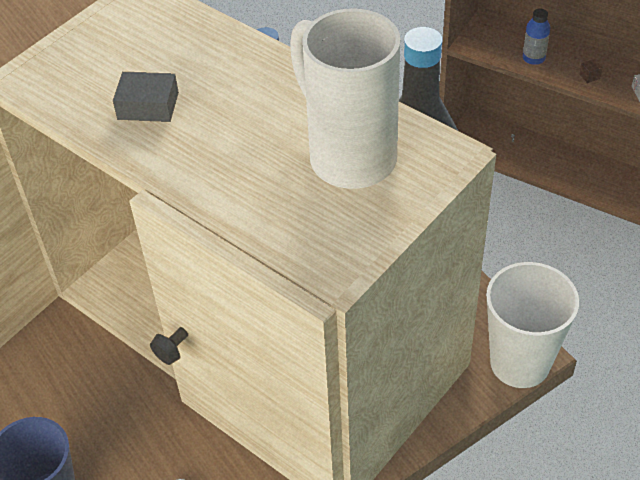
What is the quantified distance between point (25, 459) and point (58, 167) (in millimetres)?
262

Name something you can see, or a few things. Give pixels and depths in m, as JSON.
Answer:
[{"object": "block", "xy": [146, 96], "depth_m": 0.818}, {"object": "cup", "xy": [528, 310], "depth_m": 0.993}]

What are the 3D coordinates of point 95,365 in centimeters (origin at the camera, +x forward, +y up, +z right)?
(102.5, -12.1, -21.6)

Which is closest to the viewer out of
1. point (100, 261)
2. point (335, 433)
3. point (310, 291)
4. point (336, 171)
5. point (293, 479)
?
point (310, 291)

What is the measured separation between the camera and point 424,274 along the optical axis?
2.597ft

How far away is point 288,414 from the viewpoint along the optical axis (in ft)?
2.761

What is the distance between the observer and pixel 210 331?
837mm

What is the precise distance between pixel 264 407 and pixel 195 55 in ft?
0.965

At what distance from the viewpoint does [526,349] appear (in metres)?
0.928

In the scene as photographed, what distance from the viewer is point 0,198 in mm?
941

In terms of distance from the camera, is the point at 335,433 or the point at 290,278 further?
the point at 335,433

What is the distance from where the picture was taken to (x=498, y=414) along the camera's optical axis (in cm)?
97.6

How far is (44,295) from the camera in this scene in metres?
1.057

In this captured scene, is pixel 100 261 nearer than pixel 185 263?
No

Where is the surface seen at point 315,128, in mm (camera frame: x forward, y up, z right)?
(748, 78, -3)

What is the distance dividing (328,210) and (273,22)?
2128mm

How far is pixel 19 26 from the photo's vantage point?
136.2 centimetres

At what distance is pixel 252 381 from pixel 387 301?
0.152 m
